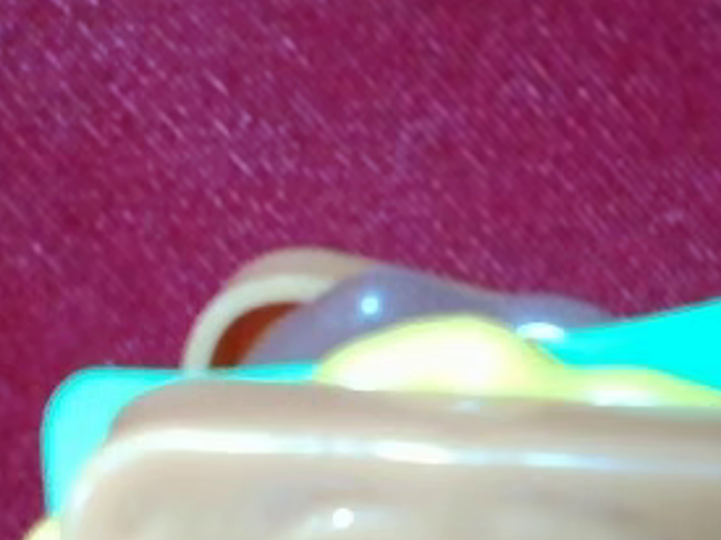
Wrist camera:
<question>Range to the spot at column 565, row 72, in cm? Round it. Answer in a sentence.</question>
<answer>The spot at column 565, row 72 sits 16 cm from the camera.</answer>
<question>Which of the spot at column 352, row 470 and the spot at column 116, row 339 is the camera farther from? Answer in a sentence.</question>
<answer>For the spot at column 352, row 470 versus the spot at column 116, row 339, the deeper object is the spot at column 116, row 339.</answer>
<question>Not the pixel distance, the real one: how far is the spot at column 114, row 247 from the spot at column 116, row 339, in cm? Round it. Answer in a sentence.</question>
<answer>The direct distance between the spot at column 114, row 247 and the spot at column 116, row 339 works out to 1 cm.</answer>
<question>What's the depth of the spot at column 370, row 103 in this frame, in cm? Round it. Answer in a sentence.</question>
<answer>From the viewpoint of this photo, the spot at column 370, row 103 is 16 cm away.</answer>
<question>Guess how far the spot at column 386, row 82 is from the lens. In cm, please. Round it. Answer in a sentence.</question>
<answer>In camera coordinates, the spot at column 386, row 82 has a depth of 16 cm.</answer>
<question>Check whether the distance from the camera to the spot at column 114, row 247 is below 10 cm.</question>
<answer>No</answer>
<question>In this image, is the spot at column 457, row 192 over 27 cm away from the camera?</question>
<answer>No</answer>
<question>how far is it the spot at column 370, row 103 to the spot at column 565, row 72
In cm, please. Round it. Answer in a sentence.</question>
<answer>The vector from the spot at column 370, row 103 to the spot at column 565, row 72 has a length of 2 cm.</answer>
